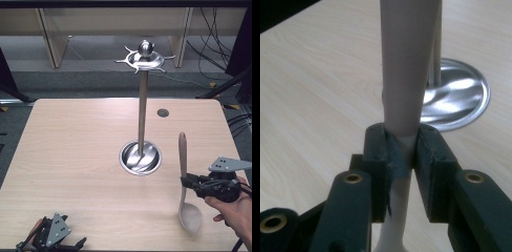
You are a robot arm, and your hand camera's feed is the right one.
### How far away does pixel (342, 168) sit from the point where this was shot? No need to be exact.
about 27 centimetres

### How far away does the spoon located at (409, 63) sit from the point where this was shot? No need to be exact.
about 7 centimetres

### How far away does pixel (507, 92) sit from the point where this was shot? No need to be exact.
about 30 centimetres

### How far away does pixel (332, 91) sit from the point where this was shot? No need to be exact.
about 35 centimetres

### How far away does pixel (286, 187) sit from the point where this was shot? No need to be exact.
about 27 centimetres

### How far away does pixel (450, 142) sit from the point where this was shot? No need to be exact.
about 27 centimetres

